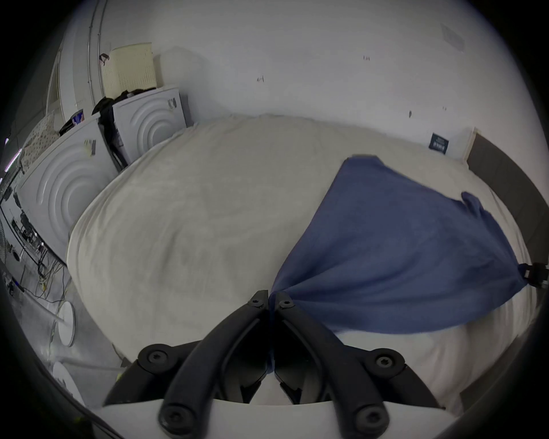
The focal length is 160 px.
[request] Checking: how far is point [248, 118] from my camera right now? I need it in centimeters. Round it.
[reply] 82 centimeters.
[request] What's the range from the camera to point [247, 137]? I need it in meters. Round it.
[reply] 0.55 meters.
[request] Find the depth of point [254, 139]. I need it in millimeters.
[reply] 528 millimeters.
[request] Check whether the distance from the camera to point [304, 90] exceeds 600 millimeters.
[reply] Yes.
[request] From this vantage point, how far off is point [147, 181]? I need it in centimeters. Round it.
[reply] 37 centimeters.
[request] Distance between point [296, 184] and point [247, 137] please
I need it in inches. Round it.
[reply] 14 inches.
